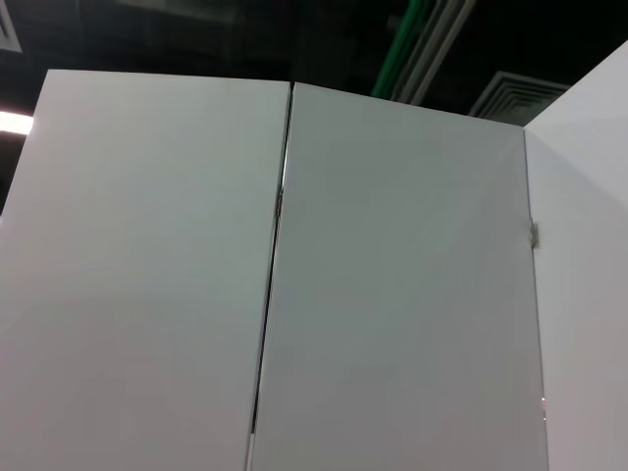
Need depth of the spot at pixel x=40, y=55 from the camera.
Somewhere near 380.7 cm.
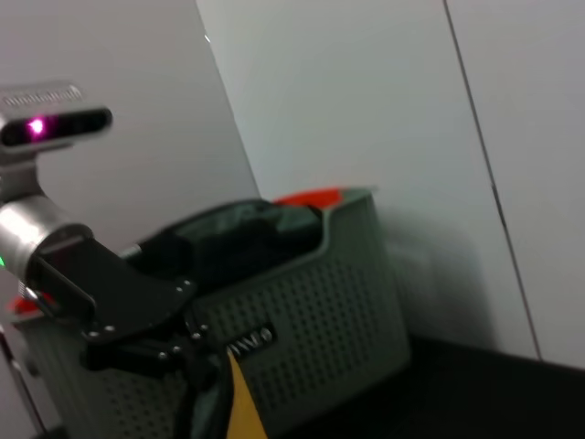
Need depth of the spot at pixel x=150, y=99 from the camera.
Somewhere near 81.4 cm.
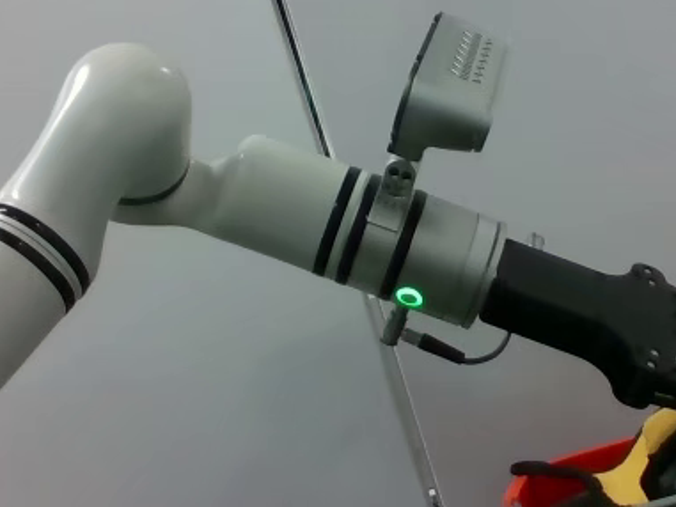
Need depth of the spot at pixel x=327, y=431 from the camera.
Somewhere near 74.1 cm.
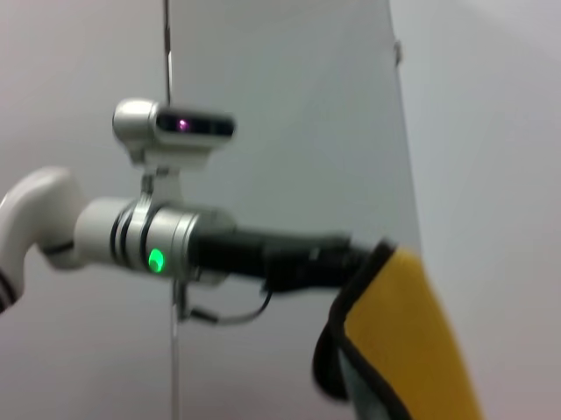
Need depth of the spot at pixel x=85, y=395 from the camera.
Somewhere near 68.3 cm.
